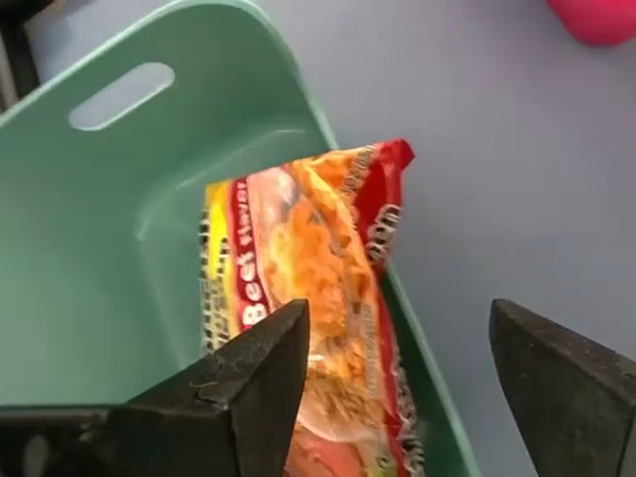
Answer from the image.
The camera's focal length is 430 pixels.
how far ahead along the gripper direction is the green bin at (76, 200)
3.7 inches.
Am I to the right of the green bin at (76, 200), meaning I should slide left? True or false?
True.
